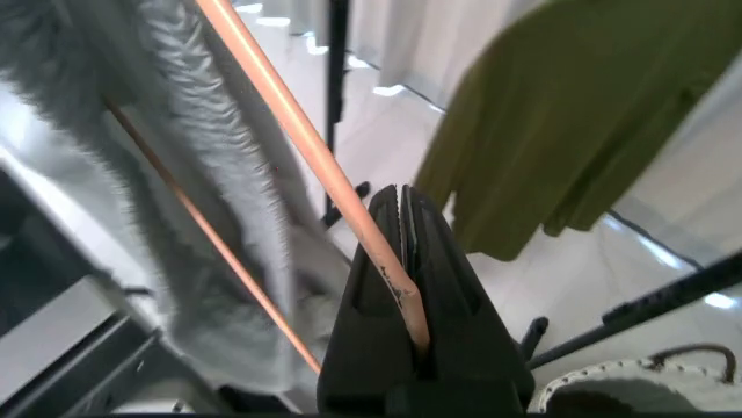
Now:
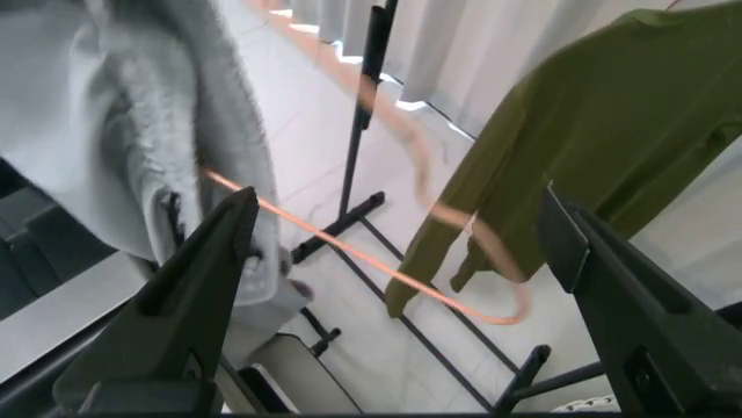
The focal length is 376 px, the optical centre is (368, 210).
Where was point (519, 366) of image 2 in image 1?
[520, 341]
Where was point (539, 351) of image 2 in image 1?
[537, 323]
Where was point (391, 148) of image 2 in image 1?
[372, 135]
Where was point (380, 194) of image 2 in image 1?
[366, 184]
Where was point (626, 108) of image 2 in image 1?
[589, 77]
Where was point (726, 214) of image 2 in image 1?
[710, 167]
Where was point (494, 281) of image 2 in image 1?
[485, 263]
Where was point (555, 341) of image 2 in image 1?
[552, 312]
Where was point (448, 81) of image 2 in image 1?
[423, 62]
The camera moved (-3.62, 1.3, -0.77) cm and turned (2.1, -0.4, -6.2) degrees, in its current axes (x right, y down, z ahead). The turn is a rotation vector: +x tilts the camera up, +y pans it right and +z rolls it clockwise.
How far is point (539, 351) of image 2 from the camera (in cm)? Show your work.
Same point in image 1: (537, 323)
Lens distortion: small
Without the rotation = (537, 323) rotated by (-2.1, 0.4, 6.2) degrees = (528, 357)
Parallax in x = 528 − 539 = -11 px
Pixels from centre = 528 − 368 = 160 px
Depth = (focal length × move right − pixels from centre × move ahead) / parallax = (376 × (-3.62) − 160 × (-0.77)) / (-11) = (-1361.12 − (-123.2)) / (-11) = -1237.92 / (-11) = 112.5 cm
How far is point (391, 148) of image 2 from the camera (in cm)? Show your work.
Same point in image 1: (372, 135)
Lens distortion: small
Without the rotation = (372, 135) rotated by (-2.1, 0.4, 6.2) degrees = (382, 150)
Parallax in x = 382 − 391 = -9 px, too small to triangulate
Depth ≈ 153.0 cm
